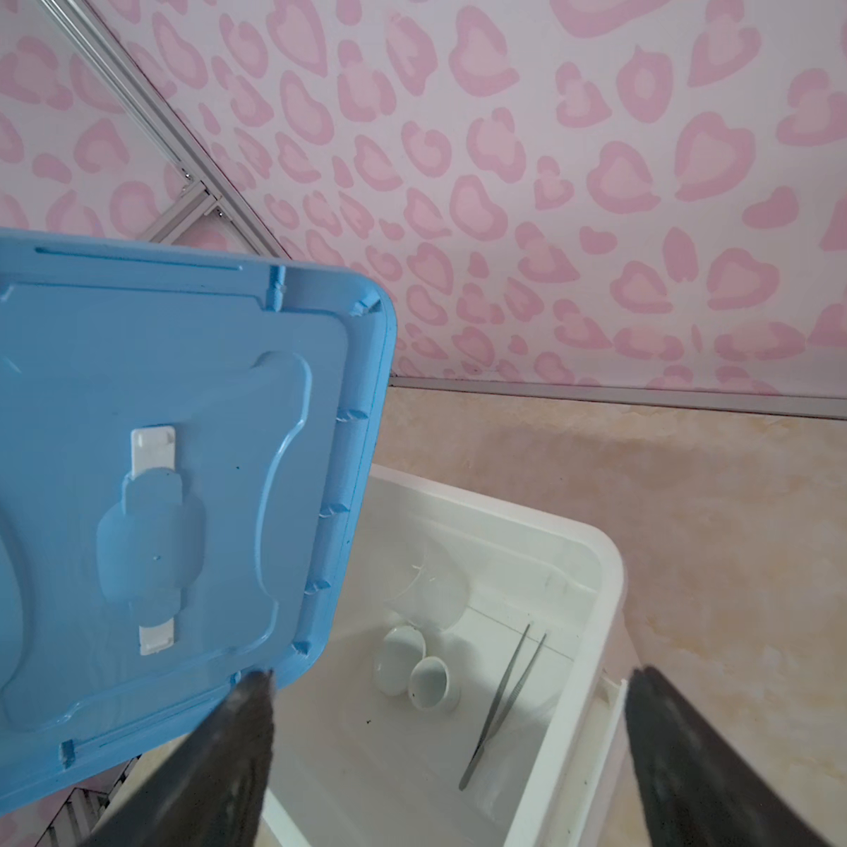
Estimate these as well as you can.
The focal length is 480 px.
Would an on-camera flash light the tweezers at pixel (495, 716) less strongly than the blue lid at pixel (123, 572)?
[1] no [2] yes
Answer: 2
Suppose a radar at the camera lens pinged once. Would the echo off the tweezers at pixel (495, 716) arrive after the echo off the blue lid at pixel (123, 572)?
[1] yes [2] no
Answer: 1
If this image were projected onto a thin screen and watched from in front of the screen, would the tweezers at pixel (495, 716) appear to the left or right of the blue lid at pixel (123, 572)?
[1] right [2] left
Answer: 1
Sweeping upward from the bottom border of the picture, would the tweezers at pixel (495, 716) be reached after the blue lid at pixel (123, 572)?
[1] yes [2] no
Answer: 2
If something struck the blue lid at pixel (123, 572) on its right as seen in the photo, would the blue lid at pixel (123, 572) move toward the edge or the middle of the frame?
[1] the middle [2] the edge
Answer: 2
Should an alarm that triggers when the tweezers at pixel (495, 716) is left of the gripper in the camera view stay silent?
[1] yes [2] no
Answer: 1
